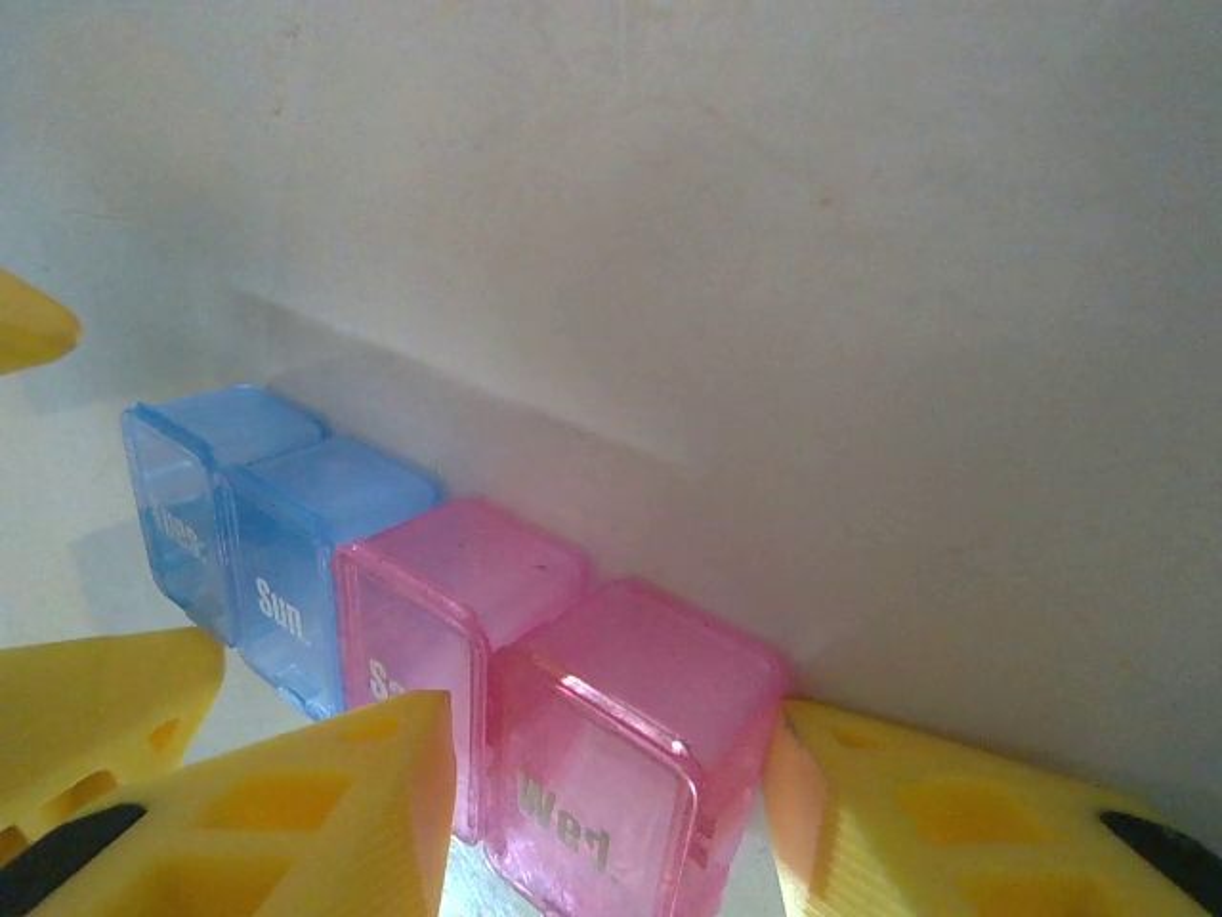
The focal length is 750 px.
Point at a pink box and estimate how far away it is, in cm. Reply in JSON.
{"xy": [634, 707], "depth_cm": 7.4}
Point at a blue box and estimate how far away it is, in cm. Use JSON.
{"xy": [180, 440], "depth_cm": 11.5}
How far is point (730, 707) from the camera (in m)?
0.076
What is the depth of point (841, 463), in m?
0.075
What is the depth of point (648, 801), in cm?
7.4
